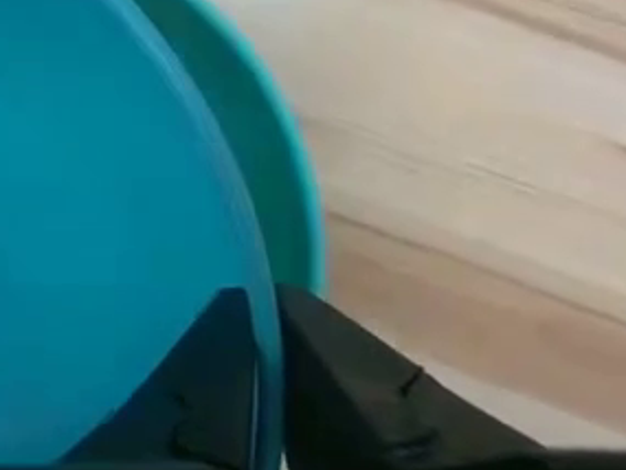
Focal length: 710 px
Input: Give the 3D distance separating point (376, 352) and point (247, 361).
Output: ~0.6 inches
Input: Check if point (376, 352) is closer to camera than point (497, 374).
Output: yes
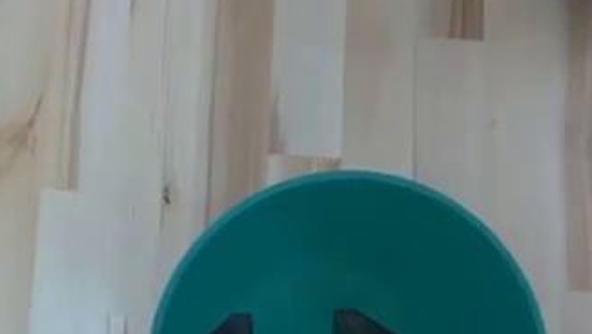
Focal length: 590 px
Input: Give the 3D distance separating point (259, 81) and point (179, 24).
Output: ~2.4 inches
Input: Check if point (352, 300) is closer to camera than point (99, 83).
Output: yes
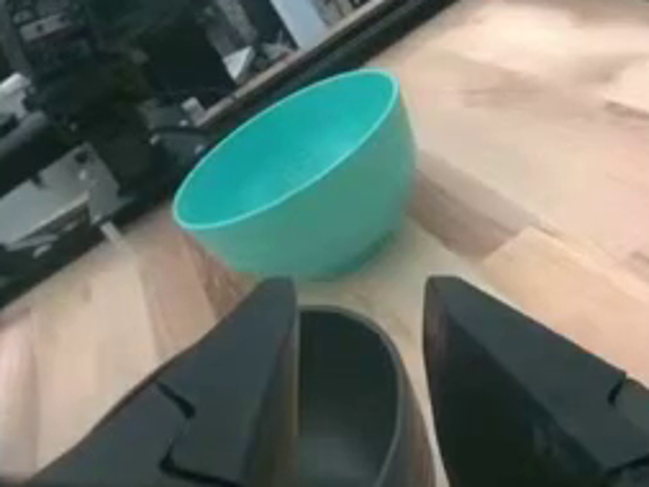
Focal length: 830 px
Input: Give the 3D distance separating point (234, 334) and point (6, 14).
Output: ~20.2 inches
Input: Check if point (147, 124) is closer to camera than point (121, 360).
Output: no
